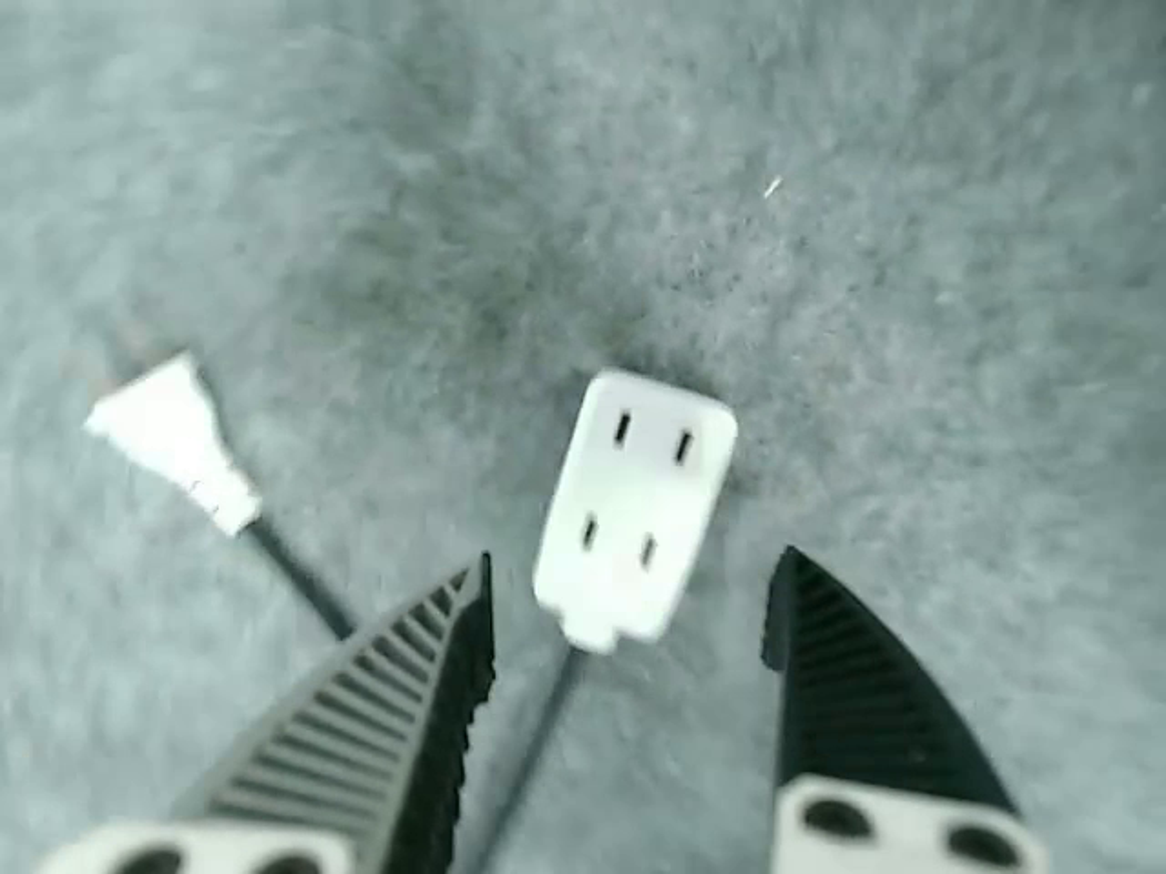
Once the picture is given a quarter turn to the left, is the white outlet socket positioned lower or higher than the white two-prong plug? -> Higher.
Suppose a calibration error shifted a marker from the white two-prong plug to the white outlet socket. In which direction is the shift, right or left? -> Right.
